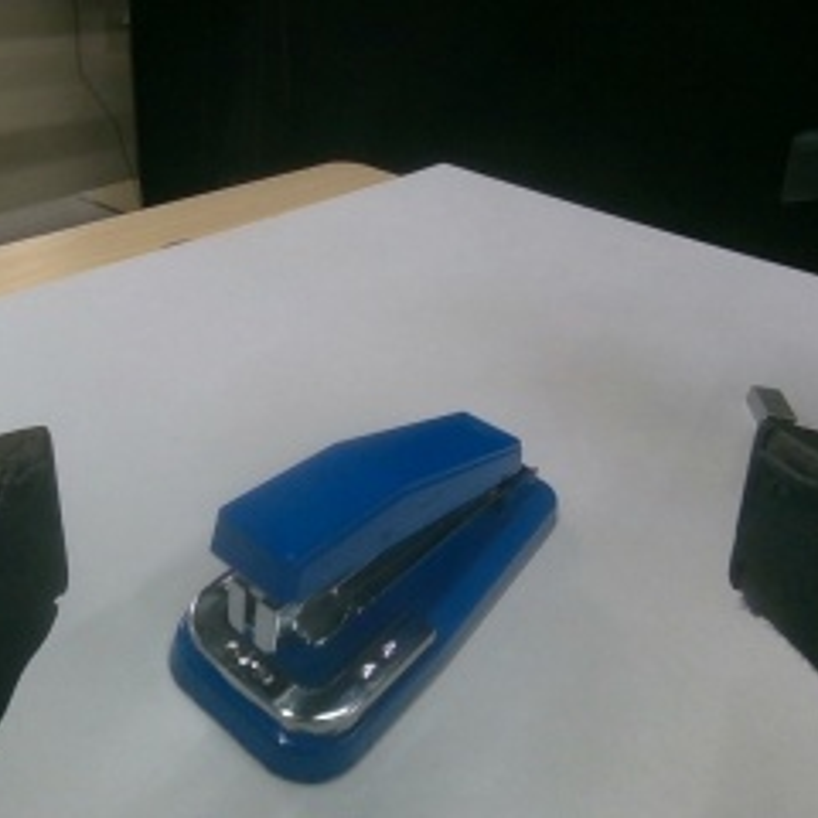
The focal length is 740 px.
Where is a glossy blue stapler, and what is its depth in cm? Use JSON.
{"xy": [376, 547], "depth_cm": 17.7}
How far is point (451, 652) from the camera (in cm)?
20.5
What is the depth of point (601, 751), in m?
0.185
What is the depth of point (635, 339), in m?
0.377
